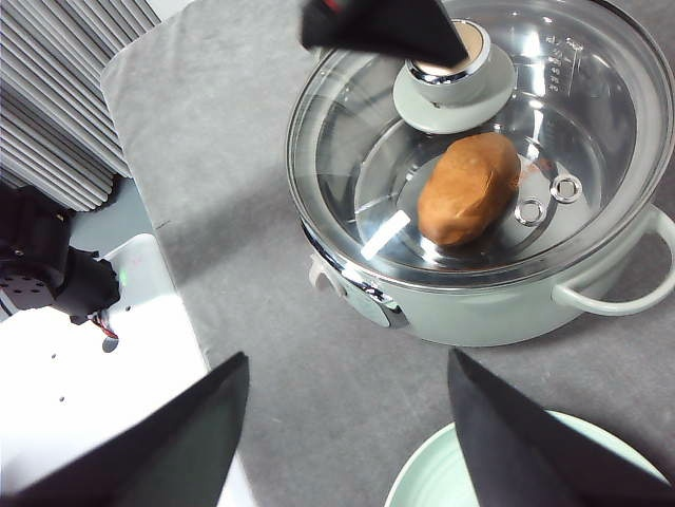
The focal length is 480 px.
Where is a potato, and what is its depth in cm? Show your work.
Pixel: (468, 188)
Endpoints: (432, 242), (505, 137)
Apparent size = √((505 - 432)² + (242 - 137)²) = 128 px
True size ≈ 9.0 cm
Distance from the camera = focal length × true size / apparent size = 480 × 9.0 / 128 = 33.8 cm
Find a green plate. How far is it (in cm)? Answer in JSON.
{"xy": [421, 475], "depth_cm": 34.2}
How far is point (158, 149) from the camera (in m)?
0.586
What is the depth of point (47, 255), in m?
0.414
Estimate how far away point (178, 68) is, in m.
0.641
